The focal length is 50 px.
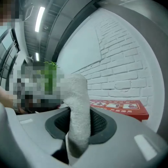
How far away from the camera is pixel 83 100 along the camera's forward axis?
81 mm

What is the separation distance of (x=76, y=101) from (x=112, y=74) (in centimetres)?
42.2

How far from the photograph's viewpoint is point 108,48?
0.430 meters

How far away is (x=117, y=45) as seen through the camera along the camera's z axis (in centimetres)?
35.6

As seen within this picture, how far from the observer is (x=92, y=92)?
520mm

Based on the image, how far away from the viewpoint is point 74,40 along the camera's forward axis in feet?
3.792

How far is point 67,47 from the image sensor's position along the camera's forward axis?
142.9 cm

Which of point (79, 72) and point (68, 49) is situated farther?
point (68, 49)

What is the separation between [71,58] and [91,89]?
877 mm

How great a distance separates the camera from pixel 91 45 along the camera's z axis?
61.7 cm

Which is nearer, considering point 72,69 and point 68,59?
point 72,69

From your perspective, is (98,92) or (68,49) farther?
(68,49)

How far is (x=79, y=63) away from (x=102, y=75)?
1.502 ft

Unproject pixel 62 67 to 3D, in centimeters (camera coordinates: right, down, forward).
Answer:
(-66.5, -51.2, 141.1)

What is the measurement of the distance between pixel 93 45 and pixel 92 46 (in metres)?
0.024

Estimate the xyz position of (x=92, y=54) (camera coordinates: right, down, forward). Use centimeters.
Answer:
(11.5, -39.0, 57.9)

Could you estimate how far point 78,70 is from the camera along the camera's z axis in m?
0.754
